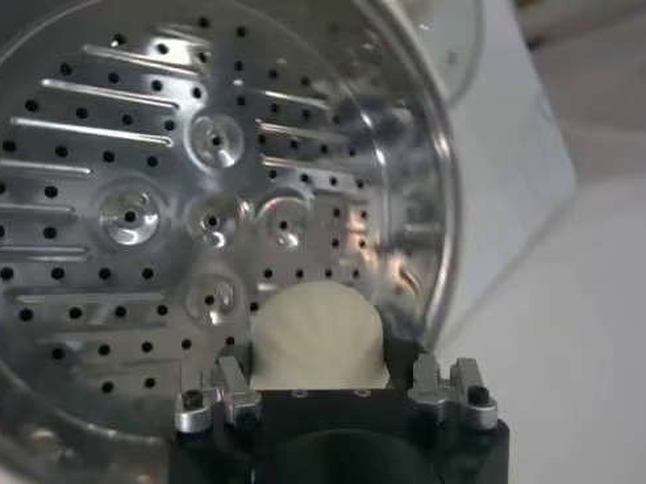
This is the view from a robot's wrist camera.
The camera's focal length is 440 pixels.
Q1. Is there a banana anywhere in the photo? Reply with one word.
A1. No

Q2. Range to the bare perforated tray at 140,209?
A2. 10.1 in

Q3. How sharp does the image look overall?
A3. Somewhat soft and blurry

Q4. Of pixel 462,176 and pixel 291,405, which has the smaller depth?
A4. Pixel 291,405

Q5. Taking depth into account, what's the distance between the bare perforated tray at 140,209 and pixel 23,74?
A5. 3.6 in

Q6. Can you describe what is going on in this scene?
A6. A black gripper with metal fittings is holding a pale, rounded, pleated-looking item over a round, shiny metal pan. The pan's base is perforated with small holes and has raised ridges. A plain white surface is visible to the right.

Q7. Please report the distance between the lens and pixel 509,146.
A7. 24.9 in

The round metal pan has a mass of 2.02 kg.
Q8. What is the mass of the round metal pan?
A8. The round metal pan has a mass of 2.02 kg.

